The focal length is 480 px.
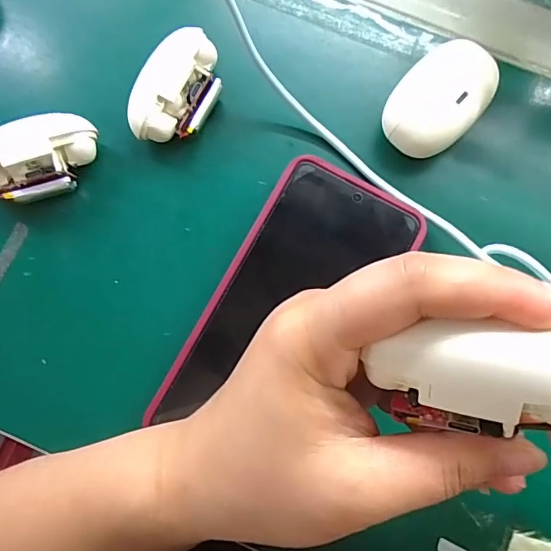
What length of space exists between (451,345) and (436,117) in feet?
0.524

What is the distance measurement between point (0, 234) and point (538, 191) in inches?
11.73

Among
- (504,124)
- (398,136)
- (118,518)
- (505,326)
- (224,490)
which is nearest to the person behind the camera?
(505,326)

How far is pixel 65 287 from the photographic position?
260 mm

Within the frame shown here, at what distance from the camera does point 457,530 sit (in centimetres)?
24.2

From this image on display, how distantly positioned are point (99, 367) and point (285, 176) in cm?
14.0

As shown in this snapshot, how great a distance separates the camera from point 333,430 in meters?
0.142

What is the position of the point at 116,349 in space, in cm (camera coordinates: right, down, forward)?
(-8.5, 4.0, 25.7)

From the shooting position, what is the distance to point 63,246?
263 mm

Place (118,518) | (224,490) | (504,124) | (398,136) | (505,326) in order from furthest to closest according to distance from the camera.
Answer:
1. (504,124)
2. (398,136)
3. (118,518)
4. (224,490)
5. (505,326)

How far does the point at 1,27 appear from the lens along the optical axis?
0.926 ft

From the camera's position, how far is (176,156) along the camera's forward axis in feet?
0.900

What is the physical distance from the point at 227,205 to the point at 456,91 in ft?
0.437

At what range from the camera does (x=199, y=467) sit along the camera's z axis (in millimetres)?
157

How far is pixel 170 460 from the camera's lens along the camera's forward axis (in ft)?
0.545

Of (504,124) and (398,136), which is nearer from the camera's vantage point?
(398,136)

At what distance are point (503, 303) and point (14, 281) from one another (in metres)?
0.241

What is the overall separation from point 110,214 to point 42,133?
2.04 inches

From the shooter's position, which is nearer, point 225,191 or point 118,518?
point 118,518

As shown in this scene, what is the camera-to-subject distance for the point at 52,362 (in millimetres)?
255

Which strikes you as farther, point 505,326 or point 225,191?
point 225,191

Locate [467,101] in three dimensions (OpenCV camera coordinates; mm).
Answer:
(99, -89, 248)

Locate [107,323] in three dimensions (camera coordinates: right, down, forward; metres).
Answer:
(-0.090, 0.025, 0.258)
